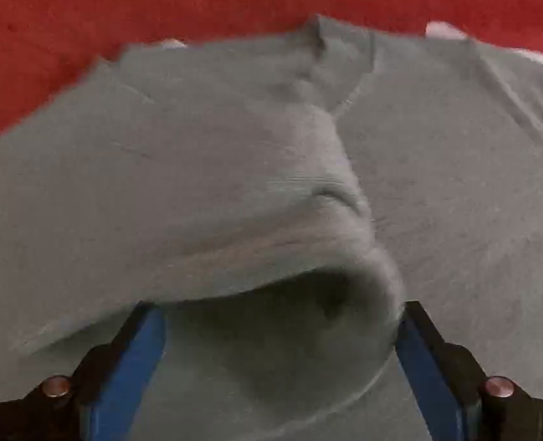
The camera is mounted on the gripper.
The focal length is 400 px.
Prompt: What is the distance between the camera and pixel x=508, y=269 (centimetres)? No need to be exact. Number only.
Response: 11

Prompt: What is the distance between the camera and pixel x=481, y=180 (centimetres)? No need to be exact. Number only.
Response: 13

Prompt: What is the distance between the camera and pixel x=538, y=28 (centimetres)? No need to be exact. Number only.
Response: 19

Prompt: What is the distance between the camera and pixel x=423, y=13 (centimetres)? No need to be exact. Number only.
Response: 18

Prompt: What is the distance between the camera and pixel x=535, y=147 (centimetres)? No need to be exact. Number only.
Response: 13

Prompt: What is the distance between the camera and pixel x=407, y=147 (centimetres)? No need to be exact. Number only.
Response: 13

